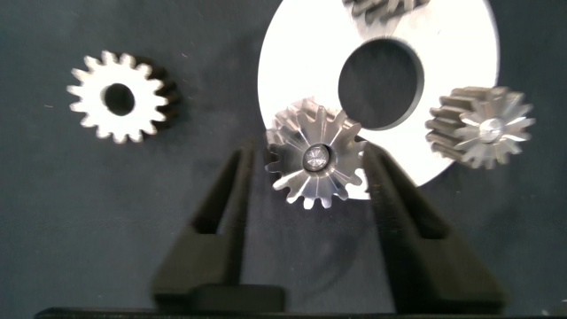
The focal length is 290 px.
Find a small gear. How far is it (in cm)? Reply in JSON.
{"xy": [120, 96], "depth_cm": 13.8}
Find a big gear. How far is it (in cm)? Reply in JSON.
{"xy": [312, 159], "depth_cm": 13.1}
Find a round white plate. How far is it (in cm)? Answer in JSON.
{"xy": [450, 58], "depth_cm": 16.4}
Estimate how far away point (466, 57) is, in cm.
16.6
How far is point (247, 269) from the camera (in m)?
0.193
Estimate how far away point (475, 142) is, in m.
0.149
